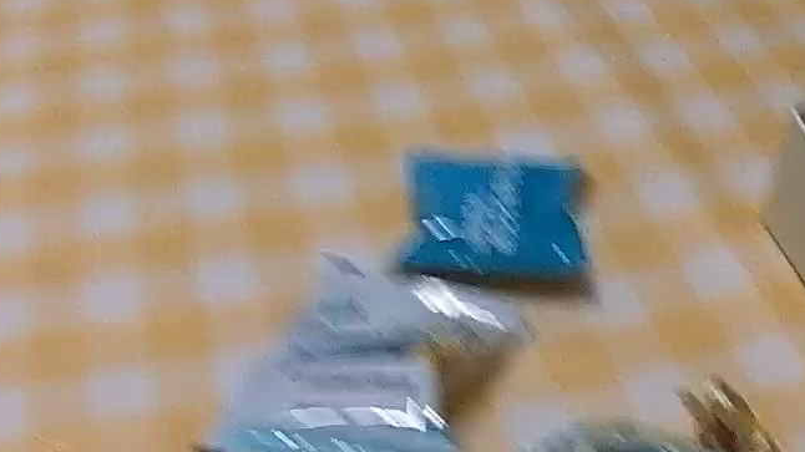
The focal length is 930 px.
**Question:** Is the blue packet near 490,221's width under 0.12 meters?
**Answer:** Yes

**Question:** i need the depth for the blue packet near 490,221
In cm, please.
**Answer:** 30 centimeters, roughly.

